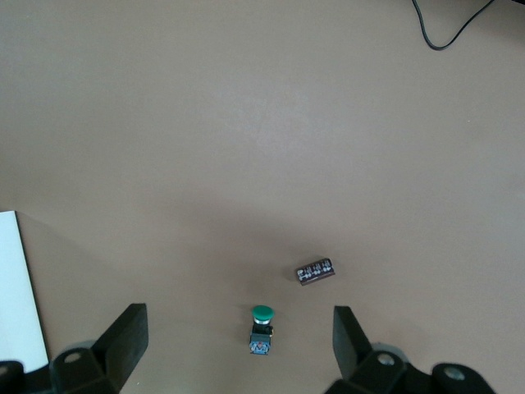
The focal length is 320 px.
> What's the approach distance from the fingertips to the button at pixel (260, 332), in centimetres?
37.0
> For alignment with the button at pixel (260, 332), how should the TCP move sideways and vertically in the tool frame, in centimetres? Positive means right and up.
(0.7, -22.0)
